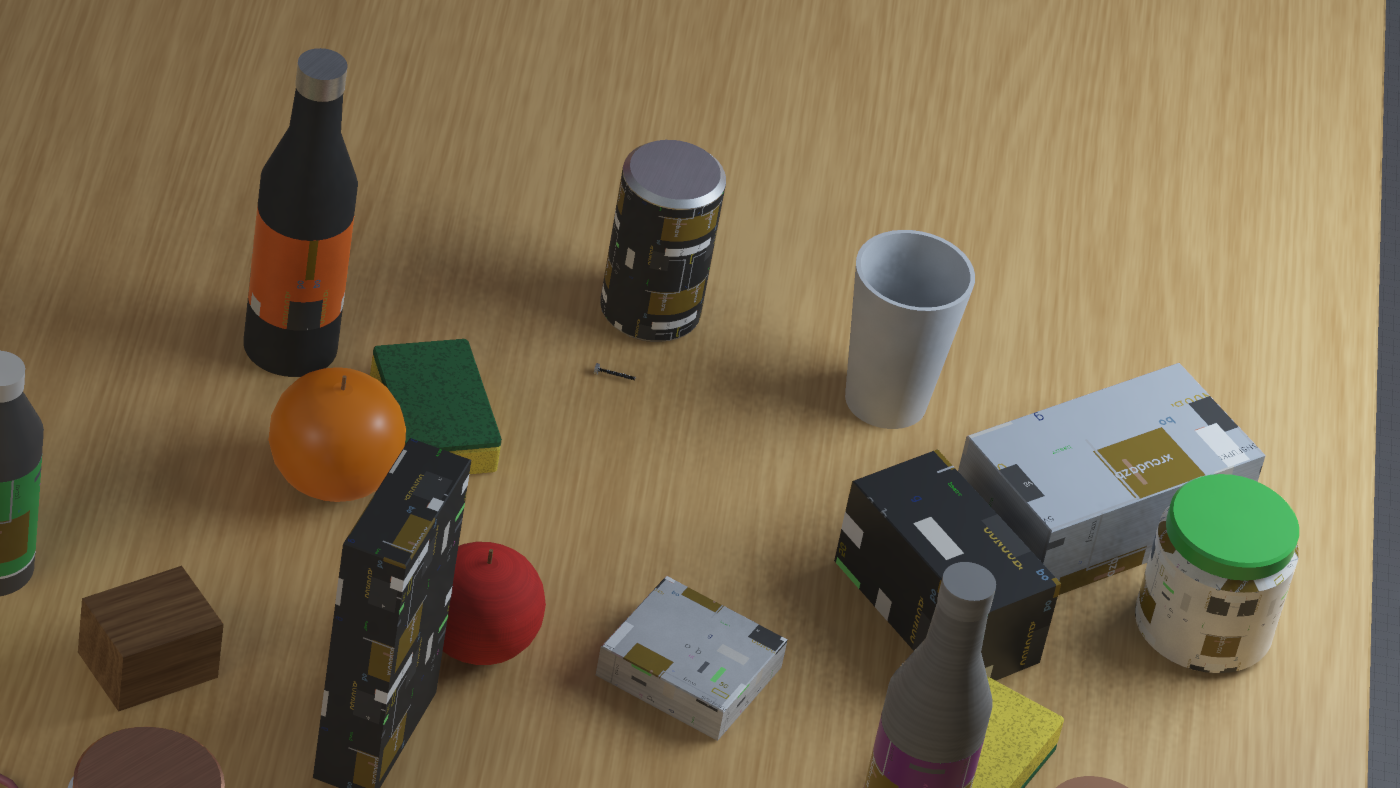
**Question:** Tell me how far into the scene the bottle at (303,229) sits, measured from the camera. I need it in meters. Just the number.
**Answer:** 3.01

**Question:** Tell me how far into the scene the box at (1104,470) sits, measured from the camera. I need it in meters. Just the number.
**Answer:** 3.05

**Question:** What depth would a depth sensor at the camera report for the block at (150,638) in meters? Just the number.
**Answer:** 2.85

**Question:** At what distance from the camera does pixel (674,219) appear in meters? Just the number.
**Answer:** 3.09

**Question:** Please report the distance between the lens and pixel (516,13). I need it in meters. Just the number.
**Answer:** 3.40

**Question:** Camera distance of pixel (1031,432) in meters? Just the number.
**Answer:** 3.06

